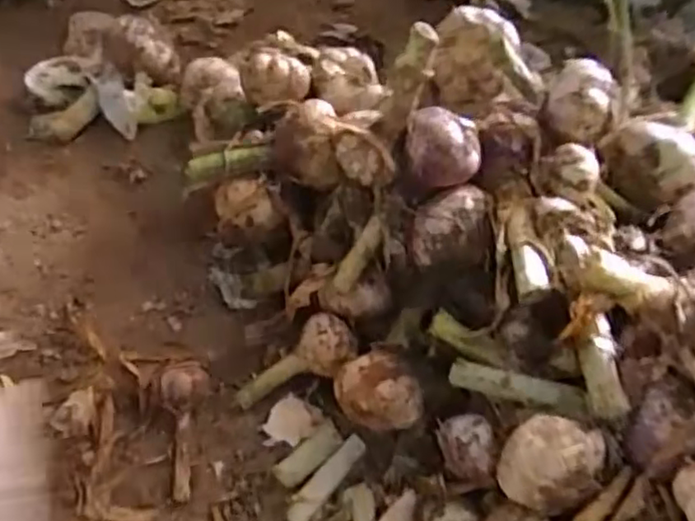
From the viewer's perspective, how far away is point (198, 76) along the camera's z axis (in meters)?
0.537

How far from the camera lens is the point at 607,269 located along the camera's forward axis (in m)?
0.286

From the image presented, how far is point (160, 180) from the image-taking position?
1.776ft

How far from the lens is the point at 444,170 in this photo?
37.8 centimetres

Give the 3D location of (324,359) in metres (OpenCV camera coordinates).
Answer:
(-0.014, 0.063, 0.412)

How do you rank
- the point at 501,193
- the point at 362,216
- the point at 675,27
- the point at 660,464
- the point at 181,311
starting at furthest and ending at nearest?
the point at 675,27
the point at 181,311
the point at 362,216
the point at 501,193
the point at 660,464

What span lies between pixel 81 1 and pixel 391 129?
17.42 inches

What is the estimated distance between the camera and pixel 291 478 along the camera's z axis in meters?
0.395

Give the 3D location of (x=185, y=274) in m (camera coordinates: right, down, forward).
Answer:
(-0.123, 0.011, 0.491)

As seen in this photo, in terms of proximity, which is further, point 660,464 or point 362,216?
point 362,216

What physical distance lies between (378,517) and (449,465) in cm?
4.9

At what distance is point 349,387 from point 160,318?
6.84 inches

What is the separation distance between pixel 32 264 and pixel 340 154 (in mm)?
271

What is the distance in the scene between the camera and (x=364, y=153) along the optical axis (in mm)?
393

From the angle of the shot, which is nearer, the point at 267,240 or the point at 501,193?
the point at 501,193

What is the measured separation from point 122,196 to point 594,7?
0.495 m

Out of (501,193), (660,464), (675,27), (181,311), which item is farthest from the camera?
(675,27)

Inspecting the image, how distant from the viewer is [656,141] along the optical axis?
0.381 m

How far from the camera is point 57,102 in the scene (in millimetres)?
585

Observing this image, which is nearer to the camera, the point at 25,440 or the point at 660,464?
the point at 660,464

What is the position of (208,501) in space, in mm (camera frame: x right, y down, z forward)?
(-86, 150, 402)

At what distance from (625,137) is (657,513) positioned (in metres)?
0.217

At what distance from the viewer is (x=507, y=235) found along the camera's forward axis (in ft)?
1.191
